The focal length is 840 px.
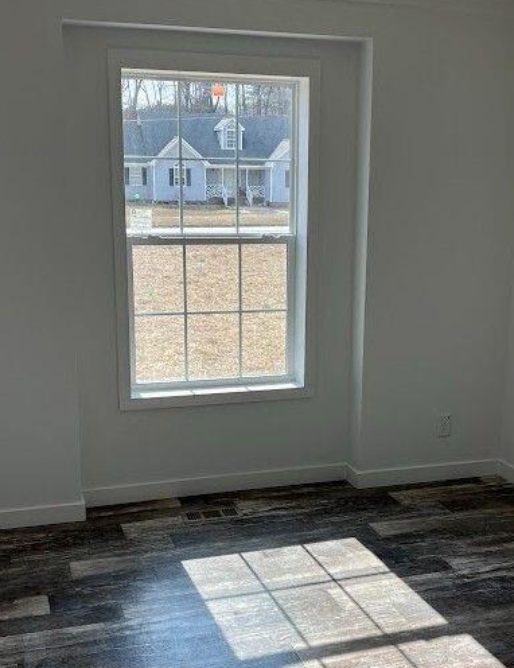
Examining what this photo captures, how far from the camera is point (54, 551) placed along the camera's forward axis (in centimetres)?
397

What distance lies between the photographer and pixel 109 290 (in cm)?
433

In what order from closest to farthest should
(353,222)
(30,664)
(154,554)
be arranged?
(30,664) < (154,554) < (353,222)

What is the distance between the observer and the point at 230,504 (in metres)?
4.53

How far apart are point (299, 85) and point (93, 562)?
265 centimetres

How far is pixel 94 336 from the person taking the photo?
437 cm

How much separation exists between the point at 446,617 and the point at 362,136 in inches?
98.7

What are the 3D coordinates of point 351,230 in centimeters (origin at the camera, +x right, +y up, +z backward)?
(52, 57, -466)

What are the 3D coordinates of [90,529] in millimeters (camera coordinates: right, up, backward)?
(-830, -981, -4211)

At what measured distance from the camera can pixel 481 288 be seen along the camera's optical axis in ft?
15.7

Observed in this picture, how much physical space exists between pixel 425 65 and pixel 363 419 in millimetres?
1943

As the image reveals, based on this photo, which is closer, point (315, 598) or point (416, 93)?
point (315, 598)

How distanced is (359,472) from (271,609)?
59.3 inches

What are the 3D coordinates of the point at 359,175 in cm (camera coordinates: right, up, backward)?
(56, 85, -457)

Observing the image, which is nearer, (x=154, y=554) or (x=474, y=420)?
(x=154, y=554)

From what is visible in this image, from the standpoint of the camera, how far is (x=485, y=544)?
4045 millimetres

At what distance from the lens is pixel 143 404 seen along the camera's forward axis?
4.48 m

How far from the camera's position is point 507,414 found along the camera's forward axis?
4.94m

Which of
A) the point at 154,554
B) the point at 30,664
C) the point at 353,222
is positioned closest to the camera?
the point at 30,664

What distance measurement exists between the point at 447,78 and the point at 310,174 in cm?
90

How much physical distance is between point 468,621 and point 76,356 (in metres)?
2.25

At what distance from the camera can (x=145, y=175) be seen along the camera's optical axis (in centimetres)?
438

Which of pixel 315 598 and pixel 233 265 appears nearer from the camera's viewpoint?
pixel 315 598
